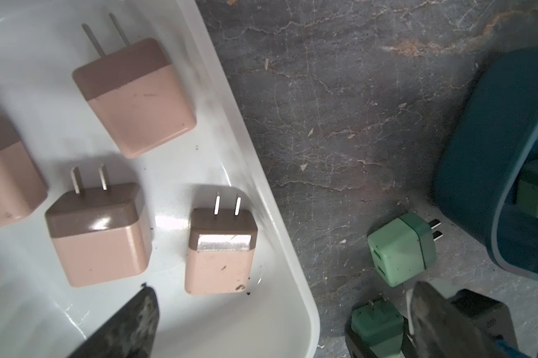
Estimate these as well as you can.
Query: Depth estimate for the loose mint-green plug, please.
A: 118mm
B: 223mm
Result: B
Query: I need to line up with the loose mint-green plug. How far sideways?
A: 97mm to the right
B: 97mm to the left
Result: A
